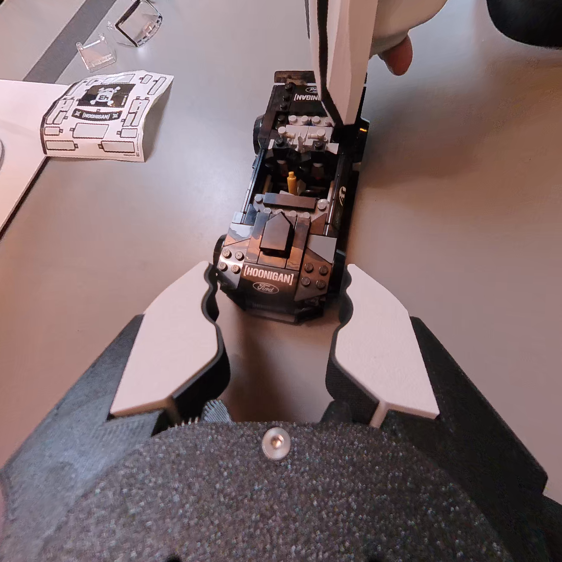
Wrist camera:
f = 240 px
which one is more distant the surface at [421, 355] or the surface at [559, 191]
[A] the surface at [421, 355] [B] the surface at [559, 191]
B
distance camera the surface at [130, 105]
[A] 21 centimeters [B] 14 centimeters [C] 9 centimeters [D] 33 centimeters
A
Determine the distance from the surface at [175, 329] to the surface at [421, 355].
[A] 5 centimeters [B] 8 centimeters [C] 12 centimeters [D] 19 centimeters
B
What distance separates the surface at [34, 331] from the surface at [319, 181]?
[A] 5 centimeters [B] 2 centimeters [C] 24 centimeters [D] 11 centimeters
C
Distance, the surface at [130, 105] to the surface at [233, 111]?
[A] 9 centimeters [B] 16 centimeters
A
